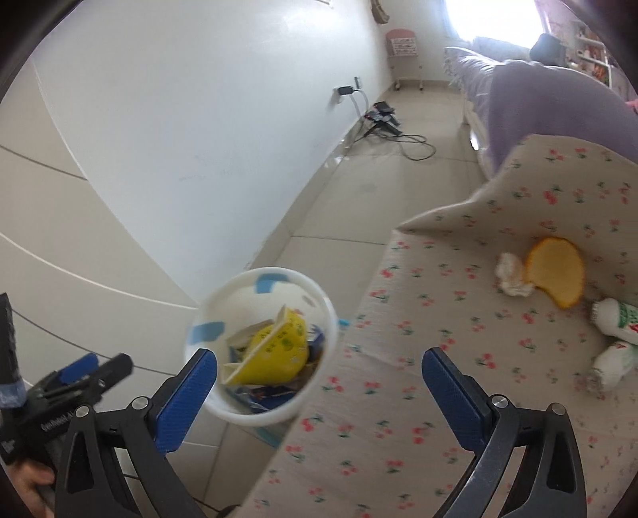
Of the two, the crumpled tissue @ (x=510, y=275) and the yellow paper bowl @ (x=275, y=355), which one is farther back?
the yellow paper bowl
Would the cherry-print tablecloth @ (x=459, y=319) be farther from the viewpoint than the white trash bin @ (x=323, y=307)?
nope
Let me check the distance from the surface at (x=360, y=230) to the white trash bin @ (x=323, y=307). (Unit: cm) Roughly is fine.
roughly 54 cm
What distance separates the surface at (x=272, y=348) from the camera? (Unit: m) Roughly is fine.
roughly 0.25 m
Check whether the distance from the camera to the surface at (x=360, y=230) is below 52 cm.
nope
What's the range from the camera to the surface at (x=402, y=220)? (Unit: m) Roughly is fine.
roughly 0.73 m
